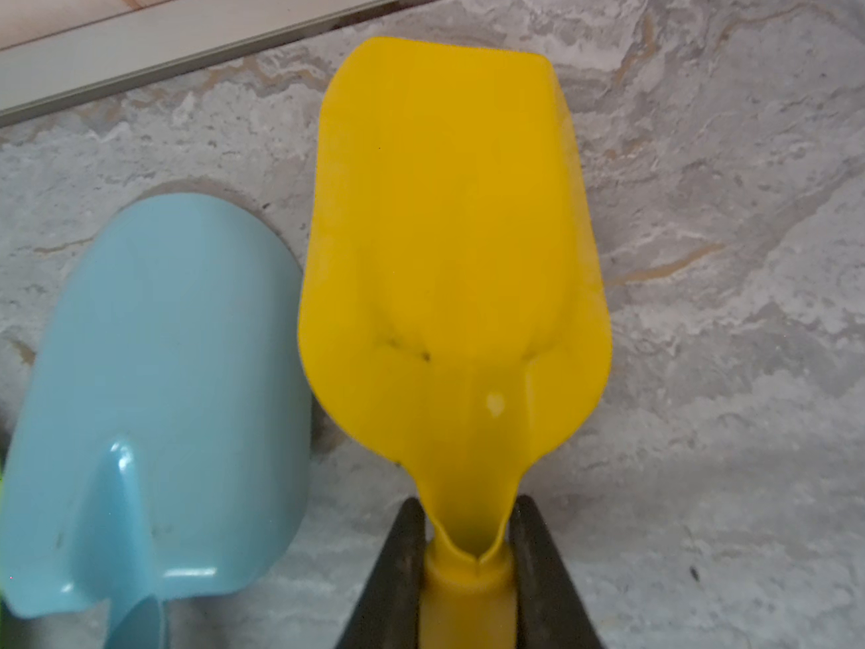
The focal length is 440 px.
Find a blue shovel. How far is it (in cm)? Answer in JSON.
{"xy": [155, 469], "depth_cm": 9.1}
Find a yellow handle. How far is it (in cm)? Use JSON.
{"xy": [456, 602], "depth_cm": 7.2}
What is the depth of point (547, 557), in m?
0.075
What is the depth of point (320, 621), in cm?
10.5
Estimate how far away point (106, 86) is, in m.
0.137
